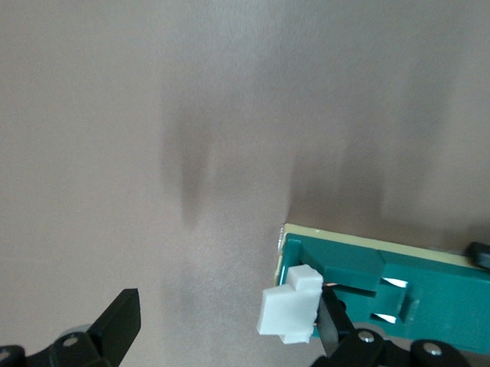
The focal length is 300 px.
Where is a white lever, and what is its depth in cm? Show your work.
Location: (291, 313)
Endpoints: (282, 340), (297, 266)
Span in the image = √((297 - 282)² + (340 - 266)²) = 76 px
Real span ≈ 3.8 cm
Depth = focal length × real span / span in the image = 300 × 3.8 / 76 = 15.0 cm
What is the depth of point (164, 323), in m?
0.21
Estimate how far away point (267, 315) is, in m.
0.14
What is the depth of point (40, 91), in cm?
18.3
